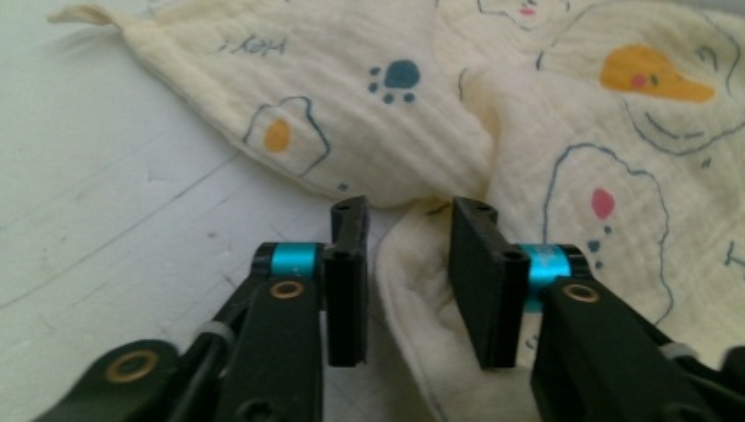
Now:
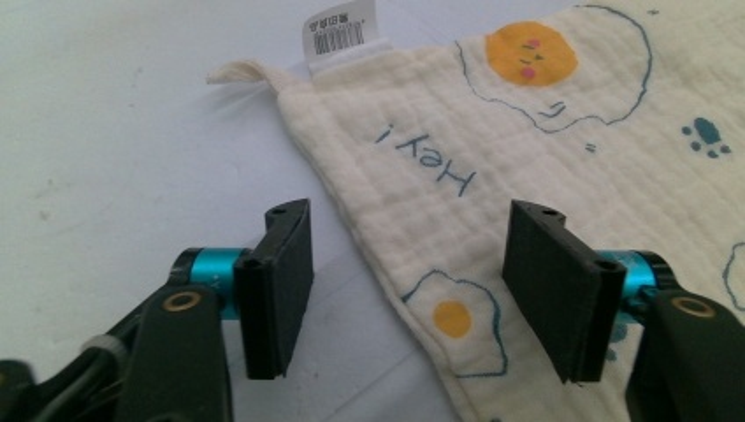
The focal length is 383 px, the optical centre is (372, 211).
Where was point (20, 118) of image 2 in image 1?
out of view
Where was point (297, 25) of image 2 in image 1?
out of view
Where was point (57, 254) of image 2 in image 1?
out of view
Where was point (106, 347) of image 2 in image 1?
on the gripper
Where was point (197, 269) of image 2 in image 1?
on the gripper
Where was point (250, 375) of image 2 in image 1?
on the gripper
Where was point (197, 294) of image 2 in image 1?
on the gripper
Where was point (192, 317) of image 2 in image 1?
on the gripper
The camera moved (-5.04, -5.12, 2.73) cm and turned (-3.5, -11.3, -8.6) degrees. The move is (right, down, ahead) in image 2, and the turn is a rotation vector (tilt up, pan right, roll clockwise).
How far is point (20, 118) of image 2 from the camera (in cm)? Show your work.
Match in image 1: out of view, so can't triangulate
Depth ~ 13.4 cm
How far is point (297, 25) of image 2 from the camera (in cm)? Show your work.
Match in image 1: out of view, so can't triangulate
Depth ~ 16.0 cm
